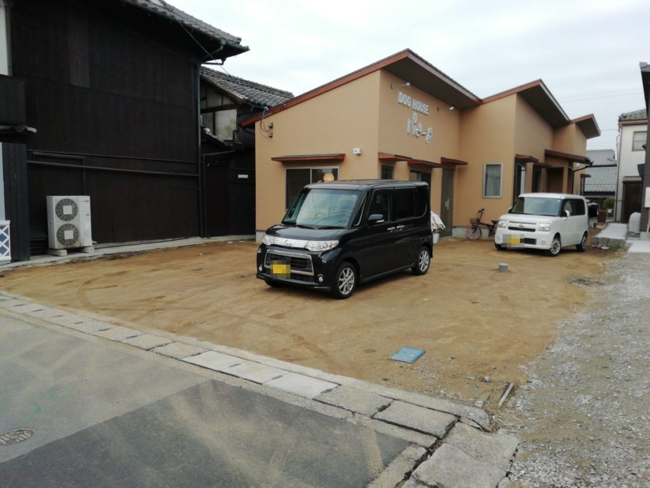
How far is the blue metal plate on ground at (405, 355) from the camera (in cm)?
482.8
